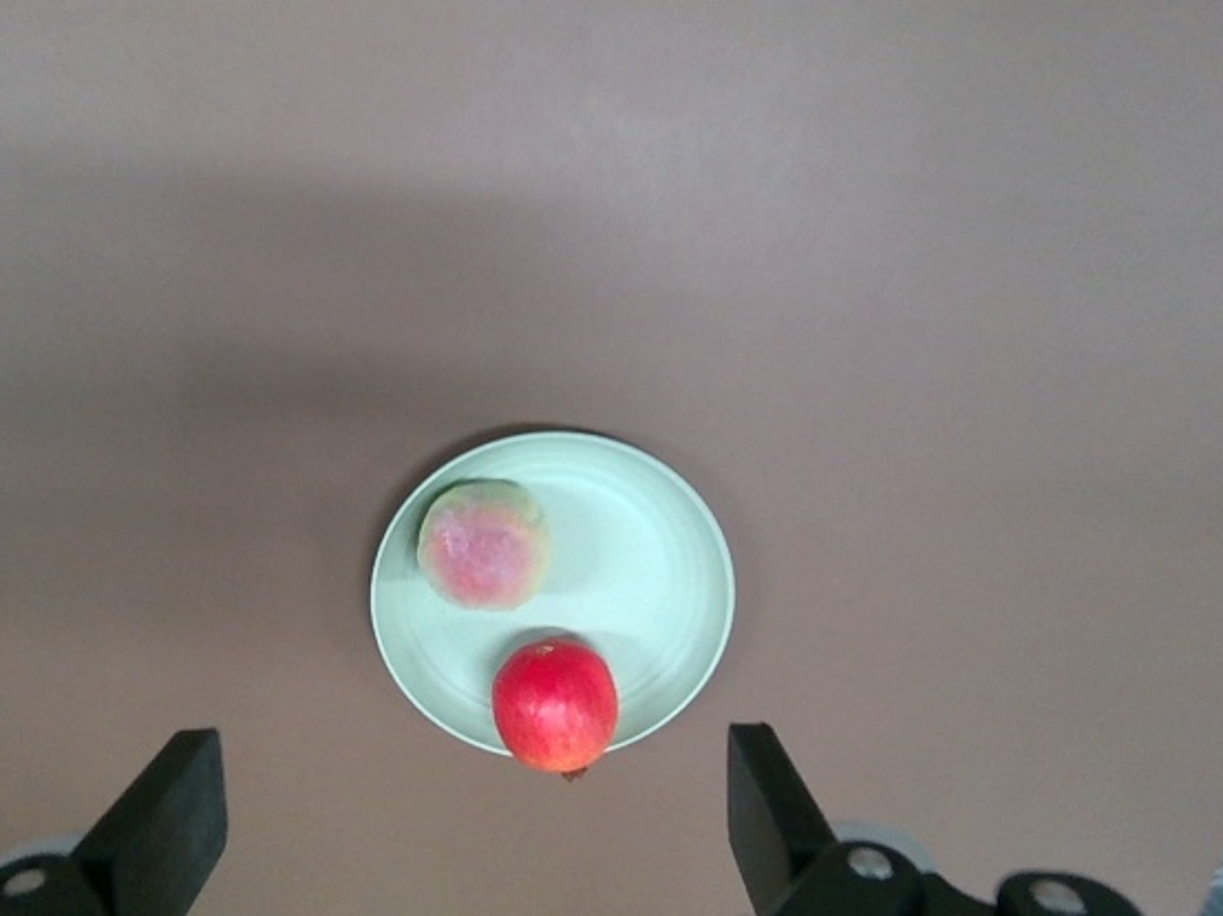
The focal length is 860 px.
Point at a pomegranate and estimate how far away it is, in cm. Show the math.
Position in the image: (555, 691)
Opposite edges: (533, 768), (576, 640)
Span in pixels = sqrt((576 - 533)**2 + (768 - 640)**2) = 135 px
Physical span ~ 8.0 cm
Distance from the camera = focal length * physical span / span in pixels = 860 * 8.0 / 135 = 51.0 cm
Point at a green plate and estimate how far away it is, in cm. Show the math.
Position in the image: (639, 586)
Opposite edges: (371, 597), (733, 583)
Span in pixels = sqrt((733 - 371)**2 + (597 - 583)**2) = 362 px
Physical span ~ 22.6 cm
Distance from the camera = focal length * physical span / span in pixels = 860 * 22.6 / 362 = 53.7 cm
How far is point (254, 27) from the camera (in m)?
0.46
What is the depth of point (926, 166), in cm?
48.4
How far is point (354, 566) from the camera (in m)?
0.55
